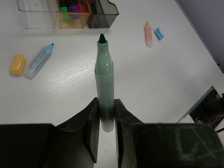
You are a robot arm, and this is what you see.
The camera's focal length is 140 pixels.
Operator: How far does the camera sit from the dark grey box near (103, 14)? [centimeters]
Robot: It's 37.0 centimeters away.
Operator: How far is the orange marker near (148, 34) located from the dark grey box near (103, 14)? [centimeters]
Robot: They're about 19.9 centimeters apart.
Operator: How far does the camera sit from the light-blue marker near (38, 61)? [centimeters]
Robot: Roughly 31.5 centimeters from the viewpoint.
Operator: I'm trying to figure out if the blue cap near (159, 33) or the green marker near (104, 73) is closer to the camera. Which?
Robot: The green marker is closest.
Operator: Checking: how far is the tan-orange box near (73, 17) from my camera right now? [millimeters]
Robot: Approximately 347 millimeters.
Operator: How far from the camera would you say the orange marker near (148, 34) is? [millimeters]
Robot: Close to 494 millimeters.
